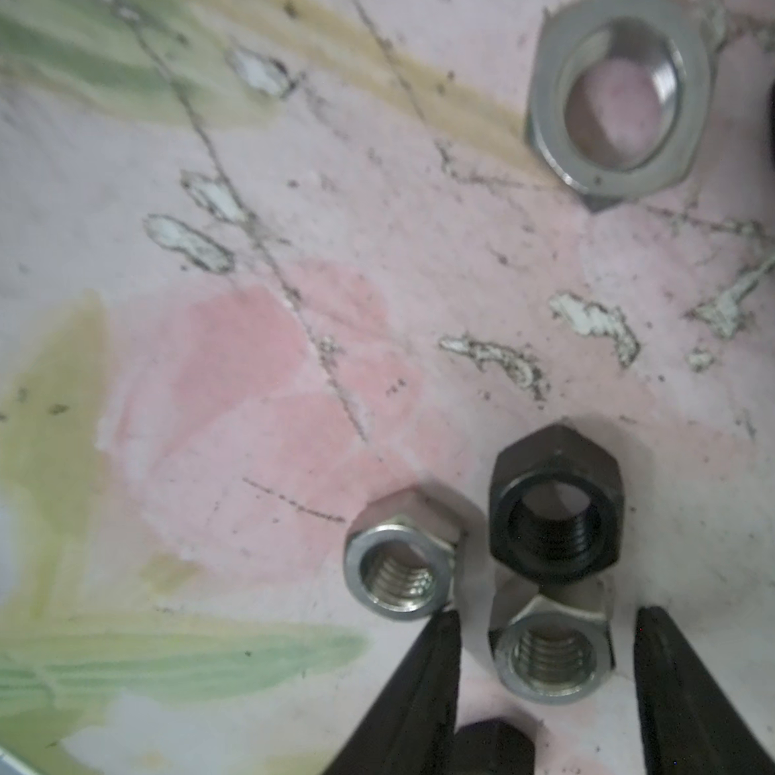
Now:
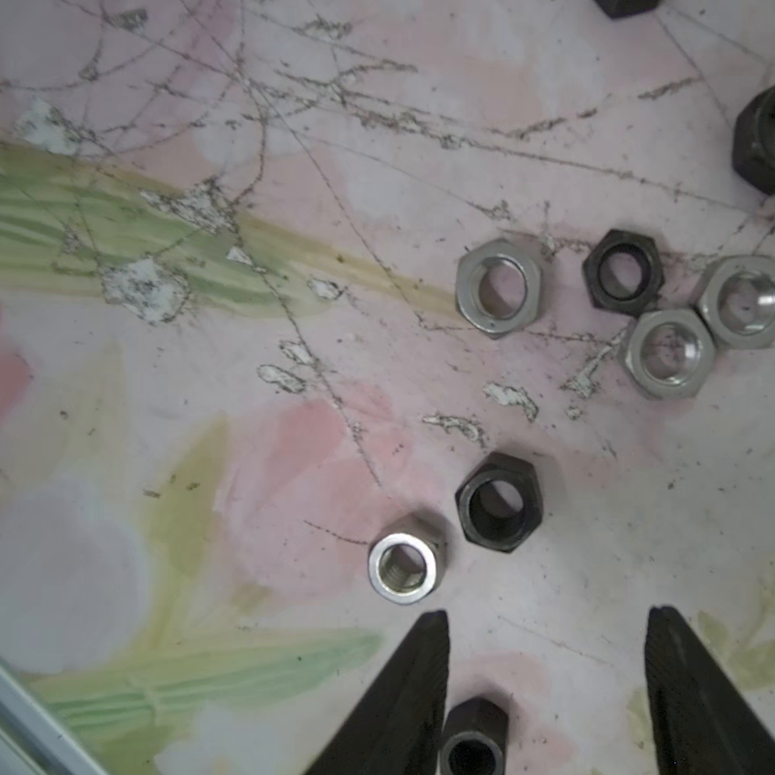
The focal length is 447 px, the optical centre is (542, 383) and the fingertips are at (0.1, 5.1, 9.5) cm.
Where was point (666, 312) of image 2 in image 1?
out of view
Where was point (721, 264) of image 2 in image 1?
out of view
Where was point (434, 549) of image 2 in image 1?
[447, 547]
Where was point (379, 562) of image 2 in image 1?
[365, 560]
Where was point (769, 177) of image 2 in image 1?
out of view
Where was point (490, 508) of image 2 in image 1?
[538, 510]
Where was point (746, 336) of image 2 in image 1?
out of view
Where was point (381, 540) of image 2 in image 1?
[368, 530]
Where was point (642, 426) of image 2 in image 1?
out of view
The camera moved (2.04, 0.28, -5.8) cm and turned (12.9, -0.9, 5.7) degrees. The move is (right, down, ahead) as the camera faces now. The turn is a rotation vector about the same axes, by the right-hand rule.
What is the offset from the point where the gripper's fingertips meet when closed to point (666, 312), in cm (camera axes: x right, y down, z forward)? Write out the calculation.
In image 1: out of view, so can't triangulate
Depth ≈ 12.2 cm
Right of the camera = (x - centre x) · depth / focal length = (666 - 542) · 12.2 / 447 = 3.4 cm
Down from the camera = (y - centre y) · depth / focal length = (312 - 383) · 12.2 / 447 = -1.9 cm
From the fingertips = (right, down, depth) - fingertips = (3.4, -1.9, 12.2) - (0.1, 5.1, 9.5) = (3.3, -7.0, 2.7) cm
Between the fingers? no
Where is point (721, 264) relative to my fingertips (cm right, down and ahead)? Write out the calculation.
In image 1: out of view, so can't triangulate
Depth ≈ 12.3 cm
Right of the camera ≈ 4.9 cm
Down from the camera ≈ -3.1 cm
From the fingertips = (right, down, depth) - fingertips = (4.9, -3.1, 12.3) - (0.1, 5.1, 9.5) = (4.8, -8.2, 2.8) cm
Between the fingers? no
